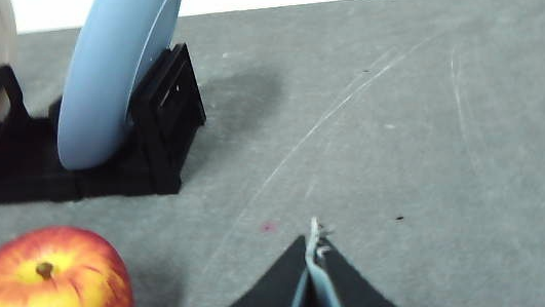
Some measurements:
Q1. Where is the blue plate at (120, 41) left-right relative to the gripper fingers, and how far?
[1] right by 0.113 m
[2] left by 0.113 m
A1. 2

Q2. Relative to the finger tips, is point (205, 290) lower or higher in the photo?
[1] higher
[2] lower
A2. 2

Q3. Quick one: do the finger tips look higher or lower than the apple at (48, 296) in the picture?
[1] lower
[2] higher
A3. 2

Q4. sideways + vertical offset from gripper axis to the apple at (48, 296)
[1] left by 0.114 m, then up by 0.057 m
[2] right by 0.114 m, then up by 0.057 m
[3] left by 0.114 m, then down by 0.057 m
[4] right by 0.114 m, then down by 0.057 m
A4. 3

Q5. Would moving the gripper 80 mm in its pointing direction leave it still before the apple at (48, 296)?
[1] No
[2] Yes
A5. 1

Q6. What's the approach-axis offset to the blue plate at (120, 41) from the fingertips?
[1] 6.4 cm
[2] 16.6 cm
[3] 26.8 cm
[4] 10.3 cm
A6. 2

